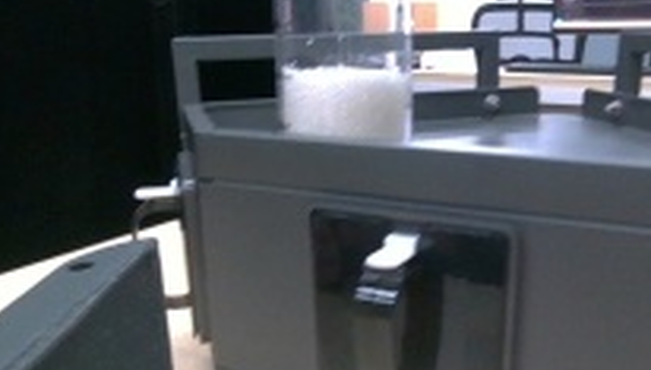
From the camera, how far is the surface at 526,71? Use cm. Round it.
179
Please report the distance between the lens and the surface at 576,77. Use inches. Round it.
66
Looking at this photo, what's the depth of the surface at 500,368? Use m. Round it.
0.21
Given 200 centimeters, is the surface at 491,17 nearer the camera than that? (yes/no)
No.
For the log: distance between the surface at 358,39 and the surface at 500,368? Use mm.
156
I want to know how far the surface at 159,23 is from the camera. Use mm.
1708
